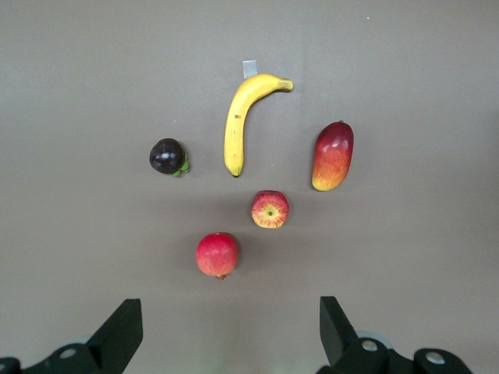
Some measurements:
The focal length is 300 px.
Prompt: Would a 200 mm slot accommodate the apple located at 270,206 widthwise?
A. No B. Yes
Response: B

Prompt: From this photo, how wide is the uniformly red round fruit located at 217,248?
A. 74 mm B. 104 mm
Response: A

